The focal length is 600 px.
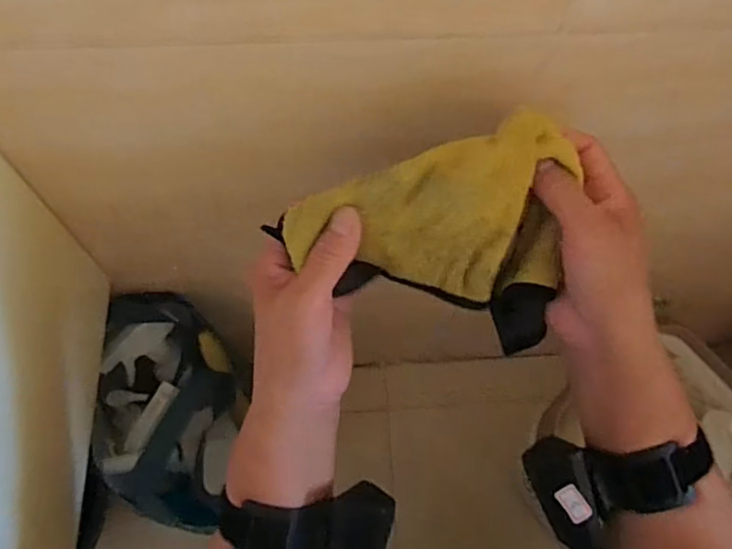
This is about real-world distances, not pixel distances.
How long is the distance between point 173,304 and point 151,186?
0.196 meters

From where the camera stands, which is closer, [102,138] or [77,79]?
[77,79]

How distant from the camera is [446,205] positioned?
0.326 metres

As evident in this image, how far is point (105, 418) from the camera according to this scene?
2.026 ft

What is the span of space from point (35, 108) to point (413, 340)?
536 mm

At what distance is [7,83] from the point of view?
34.9cm

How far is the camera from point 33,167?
0.419 metres

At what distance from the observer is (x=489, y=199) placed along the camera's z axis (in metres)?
0.327

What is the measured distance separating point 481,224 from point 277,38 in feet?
0.493

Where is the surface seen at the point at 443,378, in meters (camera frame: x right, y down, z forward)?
(0.102, 0.137, 0.783)

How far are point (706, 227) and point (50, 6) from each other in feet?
2.224

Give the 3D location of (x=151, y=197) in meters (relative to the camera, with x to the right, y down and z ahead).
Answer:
(-0.164, -0.058, 0.466)

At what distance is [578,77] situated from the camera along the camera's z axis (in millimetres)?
362

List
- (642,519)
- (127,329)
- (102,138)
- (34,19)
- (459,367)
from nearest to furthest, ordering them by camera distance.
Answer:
(34,19)
(642,519)
(102,138)
(127,329)
(459,367)

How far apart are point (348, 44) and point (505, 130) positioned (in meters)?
0.100

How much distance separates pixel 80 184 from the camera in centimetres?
44.8

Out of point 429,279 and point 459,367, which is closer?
point 429,279

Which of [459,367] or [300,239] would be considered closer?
[300,239]

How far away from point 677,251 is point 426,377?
0.355 metres

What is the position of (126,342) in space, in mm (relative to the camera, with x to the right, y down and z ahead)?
(-241, 69, 608)

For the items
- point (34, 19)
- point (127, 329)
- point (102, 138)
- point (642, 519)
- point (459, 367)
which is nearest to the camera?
point (34, 19)

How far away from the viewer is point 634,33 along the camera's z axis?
1.099 feet

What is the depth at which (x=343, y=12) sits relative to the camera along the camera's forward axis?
0.316 m
